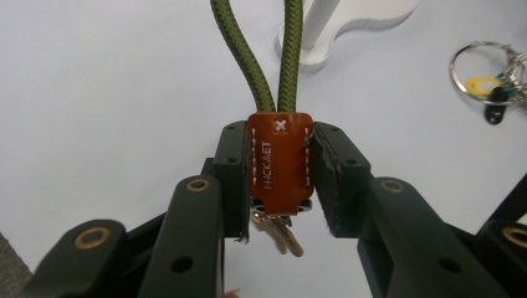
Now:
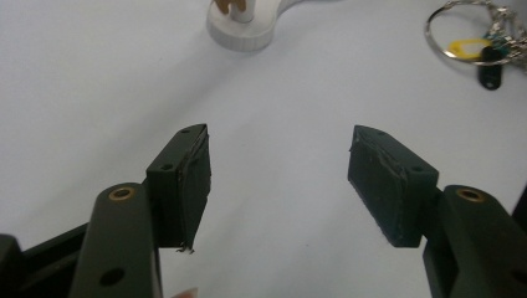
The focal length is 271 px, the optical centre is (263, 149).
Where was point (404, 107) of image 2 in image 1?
[421, 132]
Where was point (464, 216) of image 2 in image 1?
on the gripper
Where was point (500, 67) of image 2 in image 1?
[504, 106]
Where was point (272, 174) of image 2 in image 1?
hidden
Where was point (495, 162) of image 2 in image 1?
[481, 183]
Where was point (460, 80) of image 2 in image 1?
[469, 113]
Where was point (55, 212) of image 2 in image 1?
[167, 186]
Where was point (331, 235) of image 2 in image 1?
hidden
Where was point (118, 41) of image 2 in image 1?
[207, 54]
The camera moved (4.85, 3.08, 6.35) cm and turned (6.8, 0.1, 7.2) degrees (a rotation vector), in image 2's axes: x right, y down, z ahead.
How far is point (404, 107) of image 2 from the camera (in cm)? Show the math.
Same point in image 1: (421, 132)
Lens distortion: small
With the camera's turn undone = (421, 132) rotated by (-6.8, -0.1, -7.2) degrees = (418, 145)
Disparity in y = 145 - 107 = 38 px
Pixels from centre = 145 - 149 = -4 px
Depth = (focal length * move down - pixels from centre * move ahead) / disparity = (271 * 3.08 - (-4) * 6.35) / 38 = (834.68 - (-25.4)) / 38 = 860.08 / 38 = 22.6 cm
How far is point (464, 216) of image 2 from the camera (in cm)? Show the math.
Same point in image 1: it moves with the camera, so can't triangulate
Depth by eye ~ 6.4 cm
